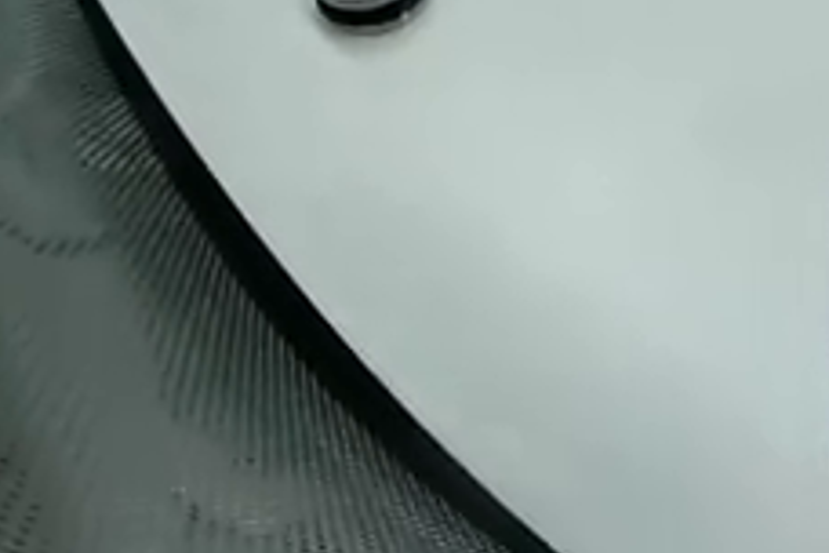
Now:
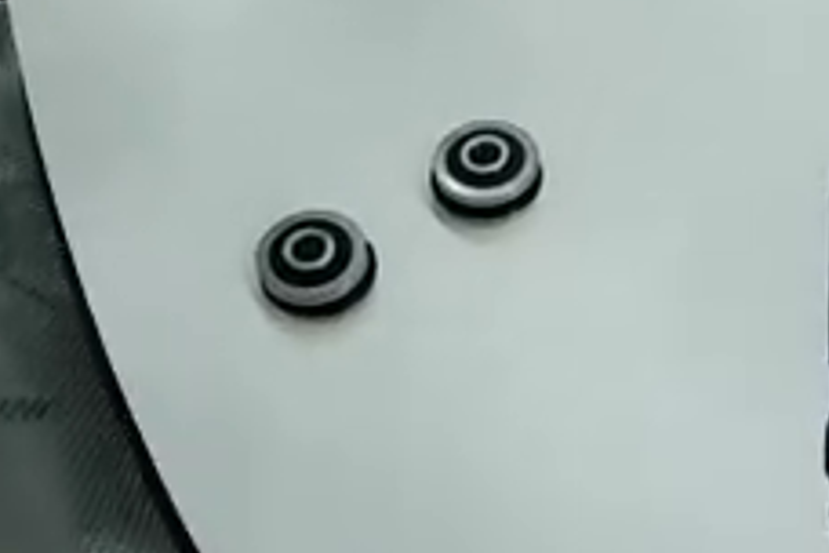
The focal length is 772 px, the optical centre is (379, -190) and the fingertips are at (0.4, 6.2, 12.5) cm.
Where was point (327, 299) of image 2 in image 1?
[385, 1]
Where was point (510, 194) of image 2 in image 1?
out of view
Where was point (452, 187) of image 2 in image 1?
out of view
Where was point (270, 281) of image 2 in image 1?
out of view
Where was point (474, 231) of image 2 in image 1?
out of view
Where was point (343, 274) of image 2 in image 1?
out of view
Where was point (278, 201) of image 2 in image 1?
out of view
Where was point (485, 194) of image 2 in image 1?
out of view
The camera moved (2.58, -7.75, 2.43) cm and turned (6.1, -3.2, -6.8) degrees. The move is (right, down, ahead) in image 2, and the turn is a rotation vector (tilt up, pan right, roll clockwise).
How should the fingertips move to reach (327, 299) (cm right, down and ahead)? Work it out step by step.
Match in image 1: (385, 1)
Lens distortion: too large to triangulate
Depth by eye ≈ 23.2 cm
Right of the camera ≈ -1.8 cm
Down from the camera ≈ 17.2 cm
From the fingertips = (right, down, depth) - fingertips = (-1.8, 17.2, 23.2) - (0.4, 6.2, 12.5) = (-2.2, 11.0, 10.7) cm
Between the fingers? no
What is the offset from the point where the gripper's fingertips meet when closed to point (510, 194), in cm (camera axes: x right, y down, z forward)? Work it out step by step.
Match in image 1: out of view, so can't triangulate
Depth by eye ≈ 26.3 cm
Right of the camera ≈ 5.0 cm
Down from the camera ≈ 14.5 cm
From the fingertips = (right, down, depth) - fingertips = (5.0, 14.5, 26.3) - (0.4, 6.2, 12.5) = (4.6, 8.3, 13.8) cm
Between the fingers? no
